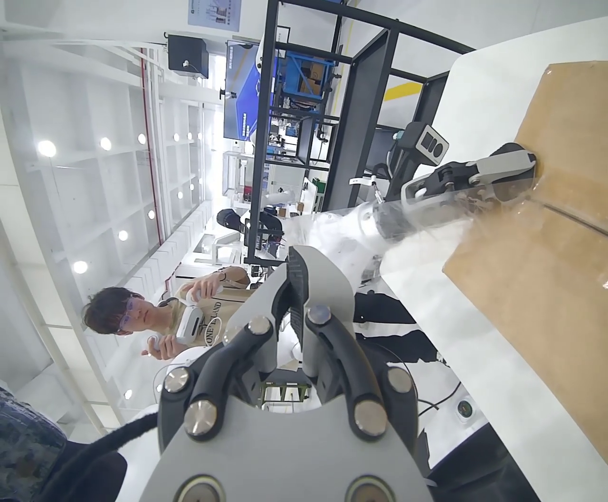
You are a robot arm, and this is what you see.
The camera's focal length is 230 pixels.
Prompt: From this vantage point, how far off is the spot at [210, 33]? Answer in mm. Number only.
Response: 2755

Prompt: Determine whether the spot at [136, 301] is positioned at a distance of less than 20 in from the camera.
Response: no

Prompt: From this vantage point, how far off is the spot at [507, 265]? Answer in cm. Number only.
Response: 21.1

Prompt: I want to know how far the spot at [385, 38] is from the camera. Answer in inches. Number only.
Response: 23.4

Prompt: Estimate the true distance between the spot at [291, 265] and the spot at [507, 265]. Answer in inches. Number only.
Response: 9.1

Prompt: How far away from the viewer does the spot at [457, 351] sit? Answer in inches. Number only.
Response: 16.9

